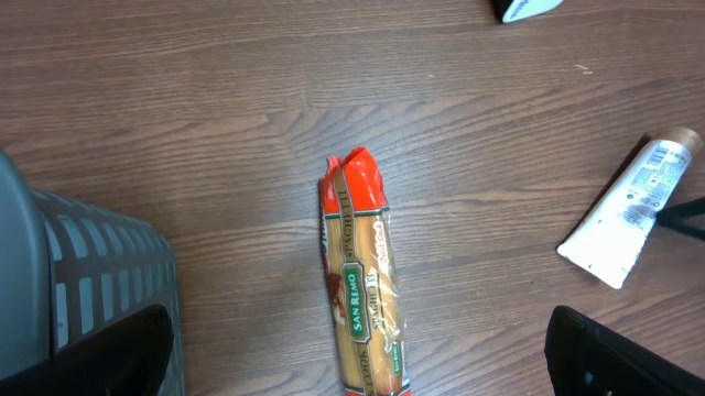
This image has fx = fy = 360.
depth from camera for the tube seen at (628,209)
~0.430 m

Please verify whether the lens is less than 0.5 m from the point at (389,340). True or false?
true

